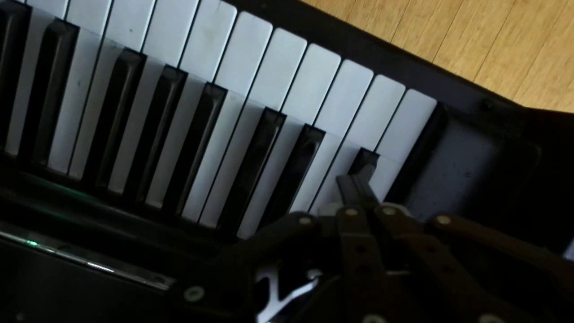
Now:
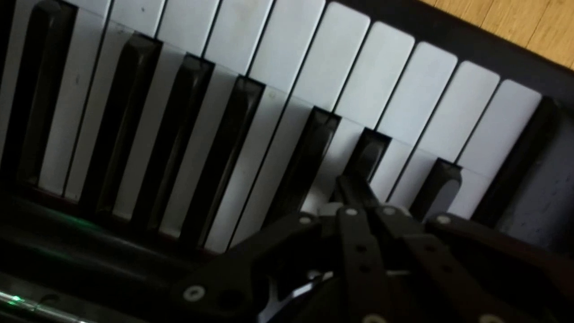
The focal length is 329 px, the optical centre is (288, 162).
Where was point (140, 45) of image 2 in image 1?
[129, 59]
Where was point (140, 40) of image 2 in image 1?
[129, 54]
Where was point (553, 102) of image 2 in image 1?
[443, 107]
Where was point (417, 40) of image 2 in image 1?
[342, 58]
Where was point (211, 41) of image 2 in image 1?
[185, 56]
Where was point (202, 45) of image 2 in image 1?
[178, 59]
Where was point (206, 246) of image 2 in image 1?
[182, 215]
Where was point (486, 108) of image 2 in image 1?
[395, 111]
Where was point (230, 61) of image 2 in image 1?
[199, 71]
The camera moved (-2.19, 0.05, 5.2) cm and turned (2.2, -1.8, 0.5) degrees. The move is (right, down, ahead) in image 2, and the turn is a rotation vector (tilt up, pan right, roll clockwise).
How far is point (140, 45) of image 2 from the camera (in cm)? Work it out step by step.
Same point in image 1: (129, 59)
Lens distortion: small
Without the rotation = (129, 59) rotated by (-2.2, 1.8, -0.5) degrees = (142, 75)
Parallax in y = 75 - 45 = 30 px
Pixels from centre = 75 - 162 = -87 px
Depth = (focal length * move down - pixels from centre * move ahead) / parallax = (329 * 0.05 - (-87) * 5.2) / 30 = (16.45 - (-452.4)) / 30 = 468.85 / 30 = 15.6 cm
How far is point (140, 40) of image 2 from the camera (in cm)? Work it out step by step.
Same point in image 1: (129, 54)
Lens distortion: small
Without the rotation = (129, 54) rotated by (-2.2, 1.8, -0.5) degrees = (142, 71)
Parallax in y = 71 - 40 = 31 px
Pixels from centre = 71 - 162 = -91 px
Depth = (focal length * move down - pixels from centre * move ahead) / parallax = (329 * 0.05 - (-91) * 5.2) / 31 = (16.45 - (-473.2)) / 31 = 489.65 / 31 = 15.8 cm
